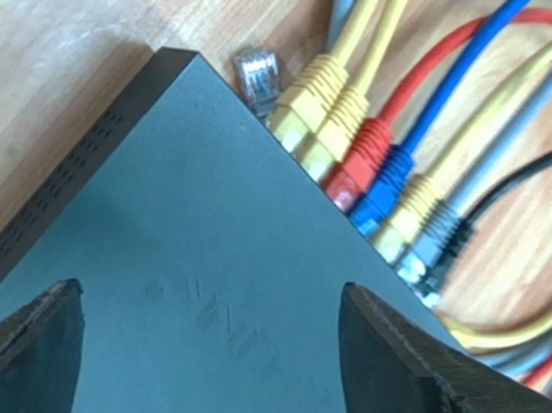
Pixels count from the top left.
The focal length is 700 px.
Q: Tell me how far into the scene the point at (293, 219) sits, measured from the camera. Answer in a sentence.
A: The estimated depth of the point at (293, 219) from the camera is 204 millimeters.
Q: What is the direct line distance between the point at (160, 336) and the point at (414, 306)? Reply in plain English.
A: Straight-line distance, the point at (160, 336) to the point at (414, 306): 93 millimeters.
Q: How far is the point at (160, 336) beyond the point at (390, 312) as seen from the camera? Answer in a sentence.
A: Measured from the camera, the point at (160, 336) sits behind the point at (390, 312) by 62 millimeters.
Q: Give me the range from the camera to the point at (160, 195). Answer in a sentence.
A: The point at (160, 195) appears at a camera distance of 180 millimeters.
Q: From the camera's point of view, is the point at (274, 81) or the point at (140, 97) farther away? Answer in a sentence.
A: In this photo, of the point at (140, 97) and the point at (274, 81), the more distant one is the point at (274, 81).
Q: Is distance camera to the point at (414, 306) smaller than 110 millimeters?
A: no
